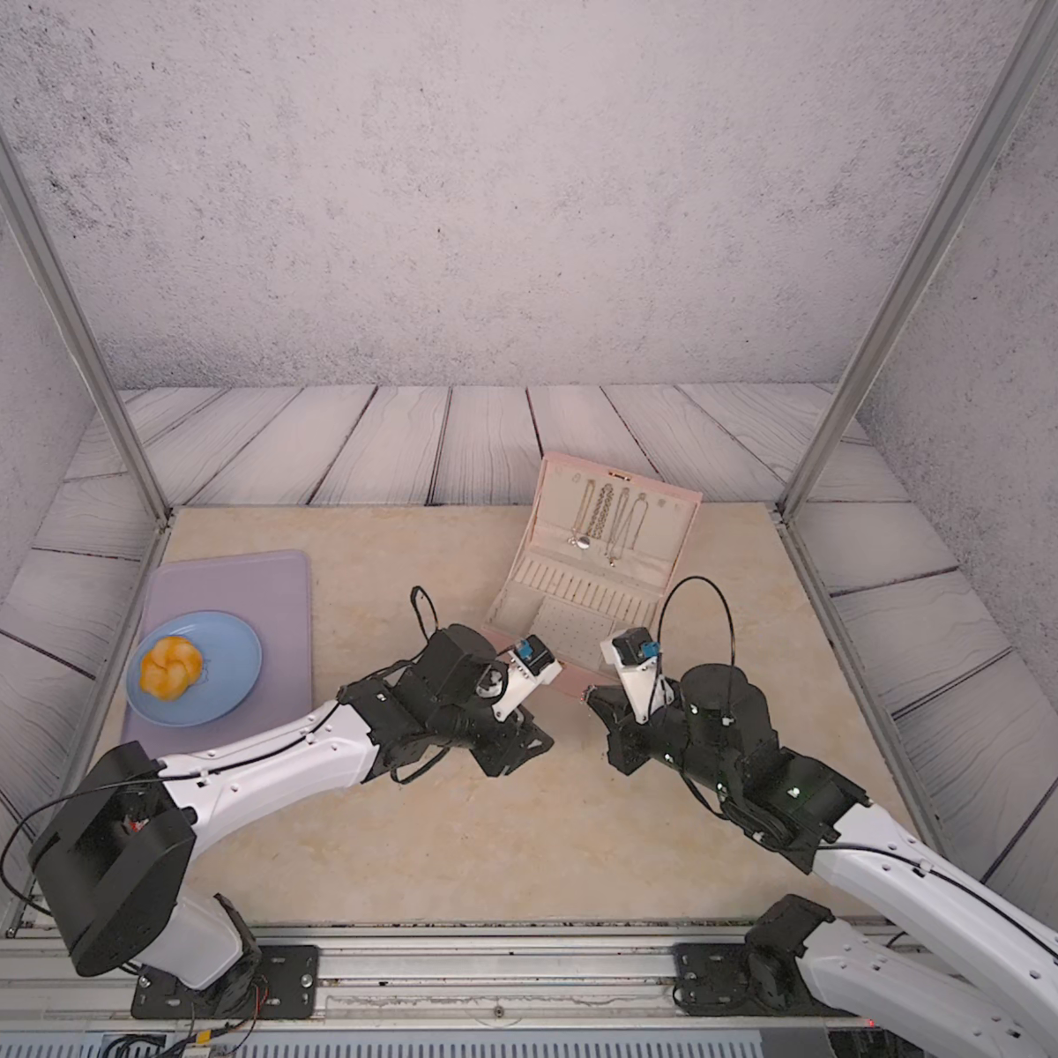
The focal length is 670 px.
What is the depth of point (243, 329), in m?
1.004
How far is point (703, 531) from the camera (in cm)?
120.9
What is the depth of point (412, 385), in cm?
108.0
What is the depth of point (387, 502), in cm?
126.3
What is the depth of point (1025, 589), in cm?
77.3
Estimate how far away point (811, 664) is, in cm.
102.8
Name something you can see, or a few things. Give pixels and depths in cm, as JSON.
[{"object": "purple mat", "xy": [279, 609], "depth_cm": 107.7}, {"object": "thin silver necklace", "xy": [643, 505], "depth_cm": 96.1}, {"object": "aluminium rail", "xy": [388, 992], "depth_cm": 75.1}, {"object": "blue plate", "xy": [231, 648], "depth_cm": 102.6}, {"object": "yellow bread bun", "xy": [169, 669], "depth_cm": 97.7}, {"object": "chunky silver chain necklace", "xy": [598, 522], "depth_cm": 100.9}]
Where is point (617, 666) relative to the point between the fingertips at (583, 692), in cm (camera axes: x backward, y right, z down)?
9.6, 1.4, -4.6
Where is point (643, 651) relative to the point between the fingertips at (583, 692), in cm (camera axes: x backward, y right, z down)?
11.8, 3.4, -6.5
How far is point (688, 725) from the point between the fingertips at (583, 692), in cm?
17.6
